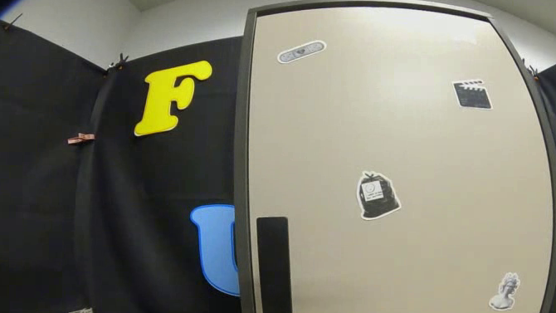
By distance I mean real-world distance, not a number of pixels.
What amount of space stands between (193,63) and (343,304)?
3.045ft

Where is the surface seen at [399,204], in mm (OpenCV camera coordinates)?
(114, 48, 233)

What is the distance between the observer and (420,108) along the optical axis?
0.837 ft

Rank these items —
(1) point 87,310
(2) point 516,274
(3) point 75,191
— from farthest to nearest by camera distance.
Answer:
(3) point 75,191, (1) point 87,310, (2) point 516,274

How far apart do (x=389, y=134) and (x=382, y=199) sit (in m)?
0.08

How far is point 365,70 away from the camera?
0.28 m

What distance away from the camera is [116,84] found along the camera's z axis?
923mm

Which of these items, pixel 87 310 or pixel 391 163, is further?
pixel 87 310

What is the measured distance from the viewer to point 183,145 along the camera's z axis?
805 mm

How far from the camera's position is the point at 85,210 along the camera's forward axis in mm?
752

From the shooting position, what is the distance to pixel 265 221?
0.860 feet

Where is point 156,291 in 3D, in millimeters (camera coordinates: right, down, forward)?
(-389, 439, 673)

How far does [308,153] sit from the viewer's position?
272mm

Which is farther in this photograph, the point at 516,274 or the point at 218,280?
the point at 218,280

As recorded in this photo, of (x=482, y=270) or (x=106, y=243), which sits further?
(x=106, y=243)

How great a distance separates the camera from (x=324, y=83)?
0.29 metres

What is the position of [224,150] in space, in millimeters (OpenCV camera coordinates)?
(-154, -24, 780)

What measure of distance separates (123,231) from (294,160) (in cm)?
73.4

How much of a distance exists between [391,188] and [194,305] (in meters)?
0.71

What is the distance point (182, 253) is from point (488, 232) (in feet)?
2.46

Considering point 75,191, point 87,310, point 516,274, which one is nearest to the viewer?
point 516,274

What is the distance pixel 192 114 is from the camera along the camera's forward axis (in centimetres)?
82.5

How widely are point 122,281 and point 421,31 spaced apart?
3.330 ft
